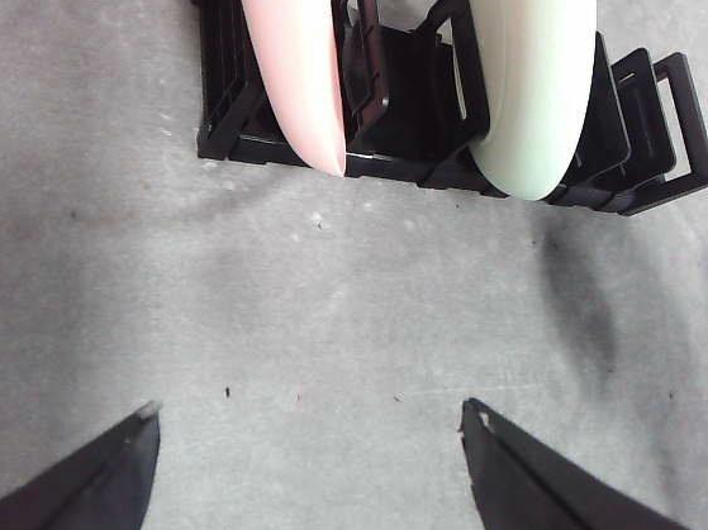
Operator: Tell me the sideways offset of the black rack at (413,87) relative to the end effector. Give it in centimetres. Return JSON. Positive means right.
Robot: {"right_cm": 7.1}
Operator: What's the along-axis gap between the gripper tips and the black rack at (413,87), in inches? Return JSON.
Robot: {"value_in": 13.0}
